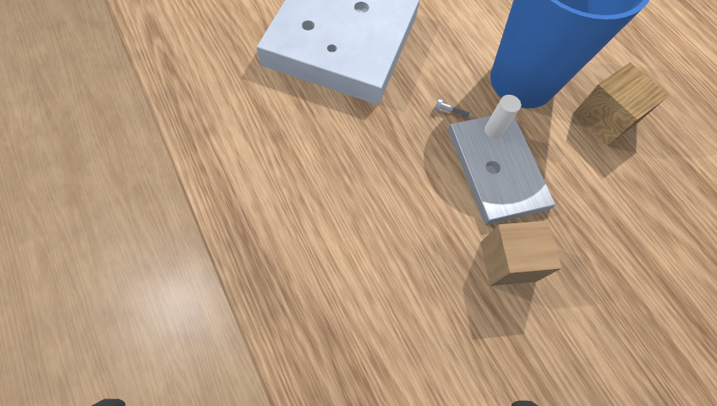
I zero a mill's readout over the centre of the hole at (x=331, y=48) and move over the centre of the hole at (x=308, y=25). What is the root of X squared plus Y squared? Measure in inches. 1
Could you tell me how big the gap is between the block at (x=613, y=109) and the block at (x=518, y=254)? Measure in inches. 4
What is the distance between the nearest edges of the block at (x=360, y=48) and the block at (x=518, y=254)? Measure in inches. 5
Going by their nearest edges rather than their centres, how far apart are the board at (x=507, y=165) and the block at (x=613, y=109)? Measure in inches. 2
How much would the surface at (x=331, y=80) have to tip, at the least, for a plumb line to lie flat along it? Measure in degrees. 0
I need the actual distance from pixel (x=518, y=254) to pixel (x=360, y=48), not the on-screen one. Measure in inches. 7
